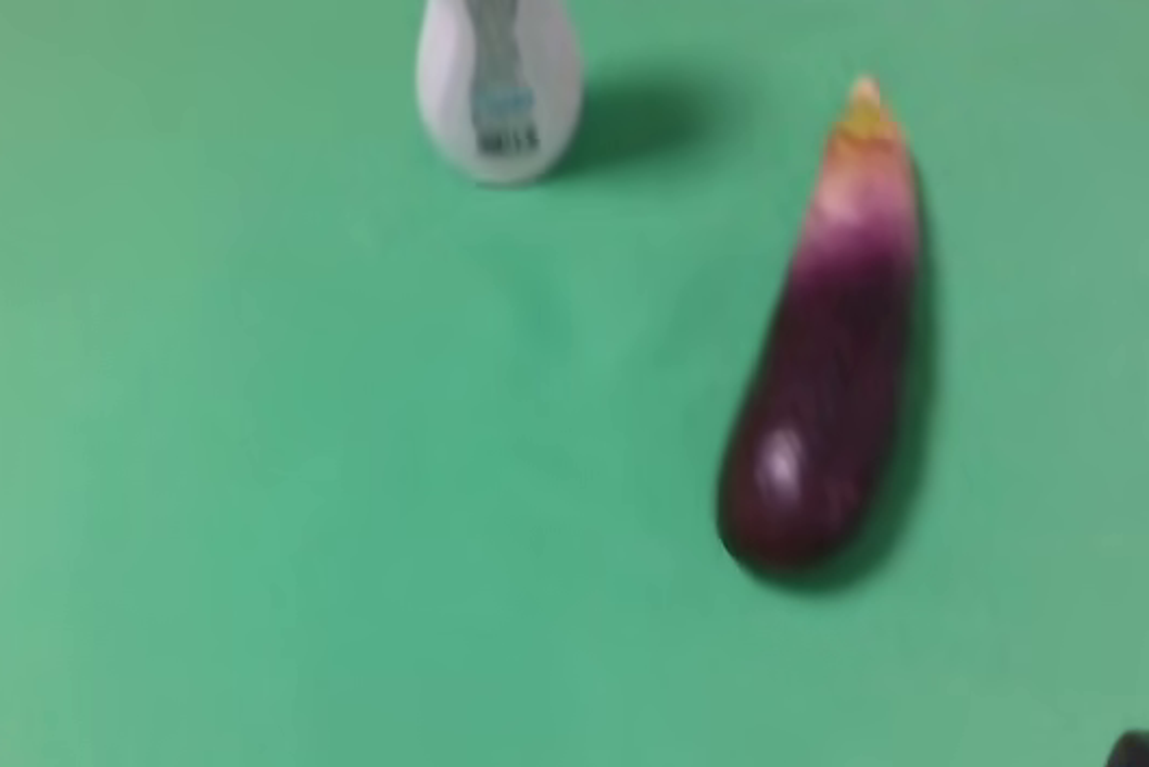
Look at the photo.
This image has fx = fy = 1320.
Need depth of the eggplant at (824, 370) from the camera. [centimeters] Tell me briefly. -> The z-distance from the camera to the eggplant at (824, 370) is 34.0 centimeters.
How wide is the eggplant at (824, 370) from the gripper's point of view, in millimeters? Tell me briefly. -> The width across the eggplant at (824, 370) works out to 36 millimeters.
